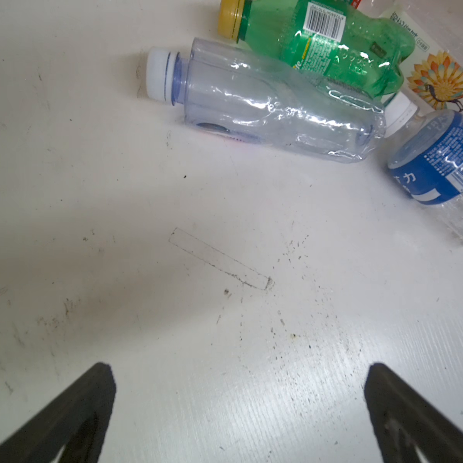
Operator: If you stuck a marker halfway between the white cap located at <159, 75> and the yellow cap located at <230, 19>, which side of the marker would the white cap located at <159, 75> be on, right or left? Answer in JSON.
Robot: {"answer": "left"}
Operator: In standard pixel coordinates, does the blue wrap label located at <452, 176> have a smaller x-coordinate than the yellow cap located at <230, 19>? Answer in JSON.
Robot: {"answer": "no"}
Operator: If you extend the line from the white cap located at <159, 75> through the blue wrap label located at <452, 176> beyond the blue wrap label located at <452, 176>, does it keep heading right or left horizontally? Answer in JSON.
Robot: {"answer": "right"}
